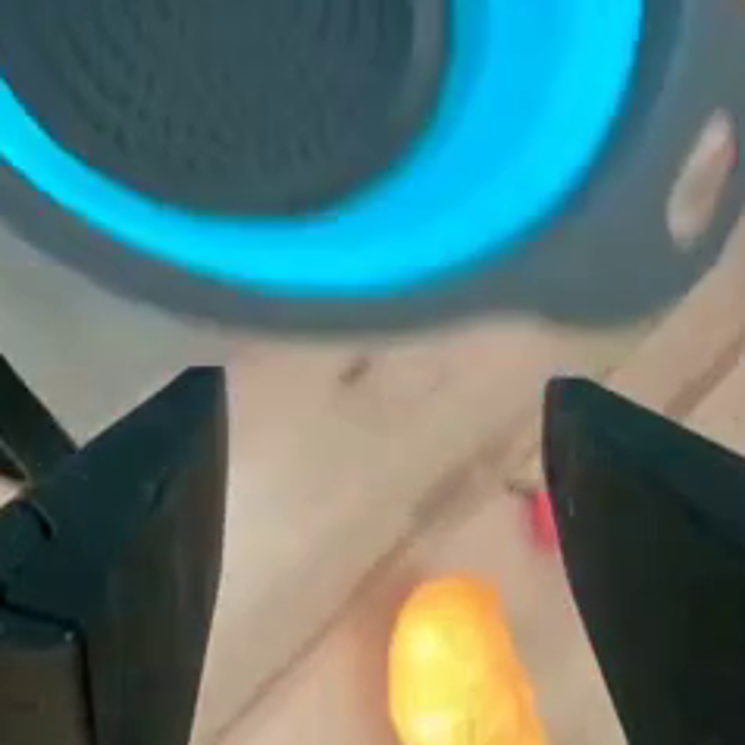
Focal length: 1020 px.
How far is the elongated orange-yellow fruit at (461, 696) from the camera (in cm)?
39.3
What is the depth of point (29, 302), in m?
0.245
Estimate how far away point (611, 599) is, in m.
0.089
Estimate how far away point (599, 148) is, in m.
0.225
